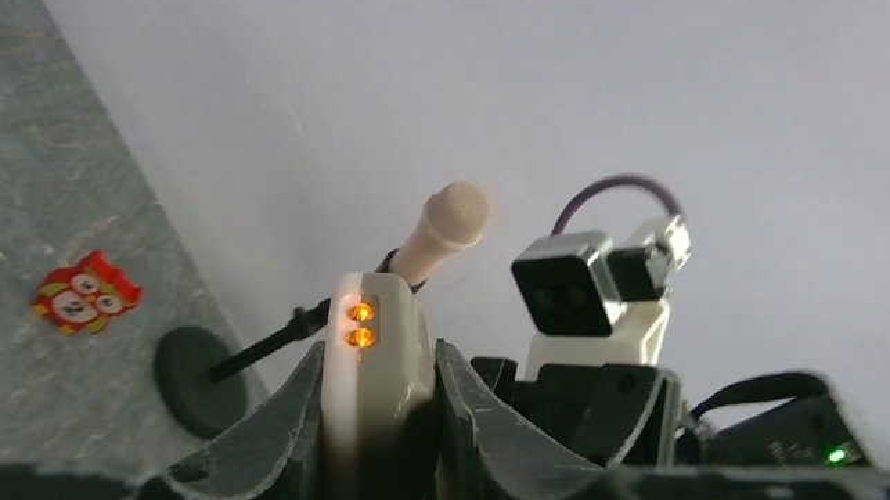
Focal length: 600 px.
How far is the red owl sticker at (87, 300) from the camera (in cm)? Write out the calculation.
Real size ≈ 5.1 cm
Edges: (56, 271), (108, 319)
Size in the image = √((108 - 56)² + (319 - 271)²) = 71 px
Depth = focal length · real size / size in the image = 600 · 5.1 / 71 = 43.1 cm
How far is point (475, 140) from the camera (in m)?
0.649
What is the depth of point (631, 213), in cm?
63.8
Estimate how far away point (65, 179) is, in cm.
54.1
